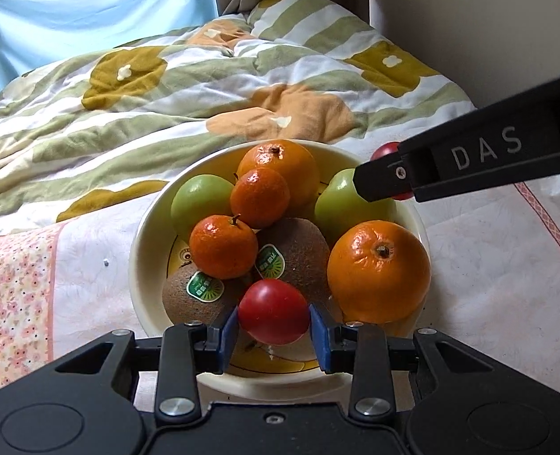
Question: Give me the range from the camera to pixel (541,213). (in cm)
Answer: The range from the camera to pixel (541,213) is 25.9 cm.

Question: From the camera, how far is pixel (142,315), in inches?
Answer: The distance from the camera to pixel (142,315) is 7.1 in.

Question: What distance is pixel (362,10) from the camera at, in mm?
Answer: The camera sees pixel (362,10) at a depth of 1127 mm.

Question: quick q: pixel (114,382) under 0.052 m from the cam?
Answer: no

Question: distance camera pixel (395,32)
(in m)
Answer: The estimated depth of pixel (395,32) from the camera is 1.060 m.

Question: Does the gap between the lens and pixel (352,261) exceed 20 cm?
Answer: no

